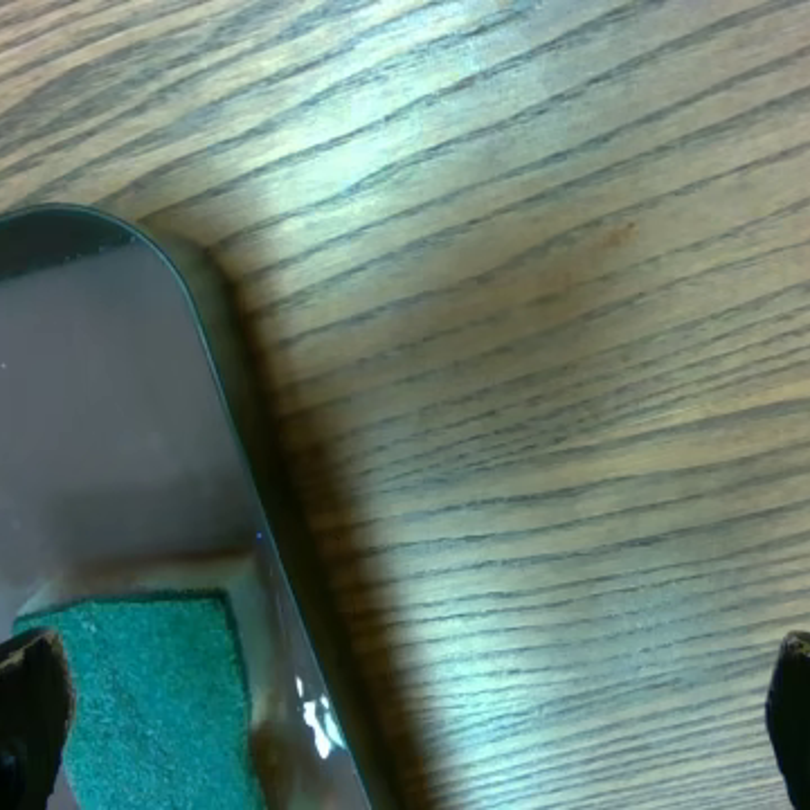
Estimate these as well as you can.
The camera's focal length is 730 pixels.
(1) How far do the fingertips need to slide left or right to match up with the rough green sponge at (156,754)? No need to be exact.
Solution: Left by 6 cm.
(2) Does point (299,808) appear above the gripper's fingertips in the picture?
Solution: No.
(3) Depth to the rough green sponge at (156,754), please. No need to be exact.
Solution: 17 cm.
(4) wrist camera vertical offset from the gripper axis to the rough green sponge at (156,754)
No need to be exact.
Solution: Down by 8 cm.
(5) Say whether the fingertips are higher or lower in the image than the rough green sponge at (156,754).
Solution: Higher.
